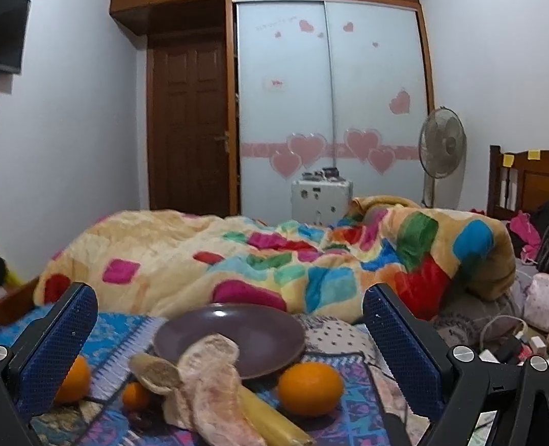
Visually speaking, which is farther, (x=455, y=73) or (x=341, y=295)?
(x=455, y=73)

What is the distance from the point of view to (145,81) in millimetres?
2661

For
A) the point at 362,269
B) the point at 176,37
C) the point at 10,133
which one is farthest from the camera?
the point at 176,37

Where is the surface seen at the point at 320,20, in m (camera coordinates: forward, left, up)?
(2.007, -0.402, 1.504)

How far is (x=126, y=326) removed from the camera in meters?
0.432

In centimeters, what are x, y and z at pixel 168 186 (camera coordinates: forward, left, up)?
(288.5, 101.0, 34.7)

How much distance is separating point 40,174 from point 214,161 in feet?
5.326

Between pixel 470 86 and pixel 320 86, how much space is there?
1.082m

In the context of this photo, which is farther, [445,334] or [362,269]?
[362,269]

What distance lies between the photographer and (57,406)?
23.0cm

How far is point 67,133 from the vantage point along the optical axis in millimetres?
1664

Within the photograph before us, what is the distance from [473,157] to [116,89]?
277.3 cm

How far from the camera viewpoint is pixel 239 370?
0.338m

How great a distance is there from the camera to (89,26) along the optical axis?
1705 millimetres

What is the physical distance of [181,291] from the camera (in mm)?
682

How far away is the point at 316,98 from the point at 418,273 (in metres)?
1.767

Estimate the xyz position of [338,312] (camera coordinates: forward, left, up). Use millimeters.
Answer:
(644, -138, -189)

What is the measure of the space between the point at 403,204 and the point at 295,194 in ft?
2.907

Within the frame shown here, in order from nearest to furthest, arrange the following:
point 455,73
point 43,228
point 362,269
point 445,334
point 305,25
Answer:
1. point 445,334
2. point 362,269
3. point 43,228
4. point 455,73
5. point 305,25

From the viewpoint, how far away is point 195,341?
1.306 ft

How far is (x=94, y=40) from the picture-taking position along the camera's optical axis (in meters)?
1.802

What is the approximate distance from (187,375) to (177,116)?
2848 mm
